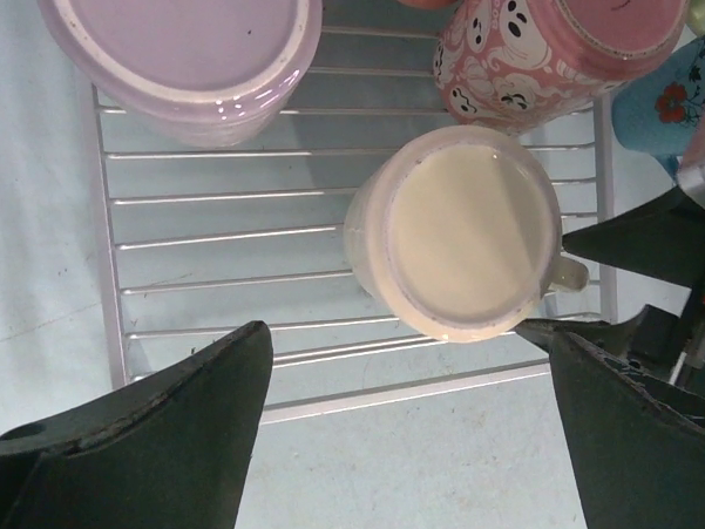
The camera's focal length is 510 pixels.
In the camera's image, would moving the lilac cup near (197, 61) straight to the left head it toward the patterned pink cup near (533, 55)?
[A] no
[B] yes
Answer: [A] no
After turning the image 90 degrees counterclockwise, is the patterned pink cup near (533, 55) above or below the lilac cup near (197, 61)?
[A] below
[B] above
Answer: [B] above
